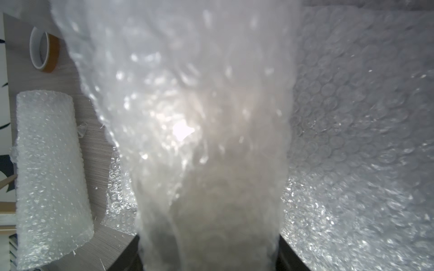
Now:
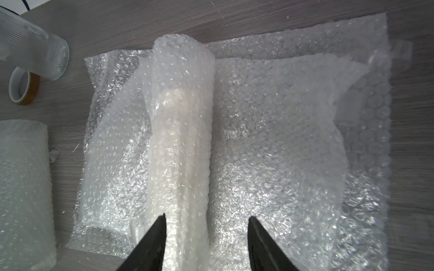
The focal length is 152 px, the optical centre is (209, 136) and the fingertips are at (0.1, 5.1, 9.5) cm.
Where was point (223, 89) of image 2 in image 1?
[309, 59]
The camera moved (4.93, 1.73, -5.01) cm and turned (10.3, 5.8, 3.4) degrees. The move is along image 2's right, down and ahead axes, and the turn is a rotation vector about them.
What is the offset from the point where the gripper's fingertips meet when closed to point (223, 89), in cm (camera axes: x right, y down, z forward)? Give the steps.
In image 1: (309, 59)
Lens distortion: small
With the camera's turn undone = (309, 59) rotated by (-10.3, -5.8, -3.4) degrees = (279, 89)
Parallax in x = 279 - 223 = 56 px
Pixels from centre = 279 - 209 = 70 px
Depth = (focal length × move right - pixels from centre × move ahead) / parallax = (152 × 4.93 - 70 × (-5.01)) / 56 = (749.36 - (-350.7)) / 56 = 1100.06 / 56 = 19.6 cm
Right of the camera ≈ 1.8 cm
Down from the camera ≈ -5.7 cm
From the fingertips = (right, down, depth) - fingertips = (1.8, -5.7, 19.6) - (0.1, 5.1, 9.5) = (1.7, -10.8, 10.1) cm
Between the fingers? no
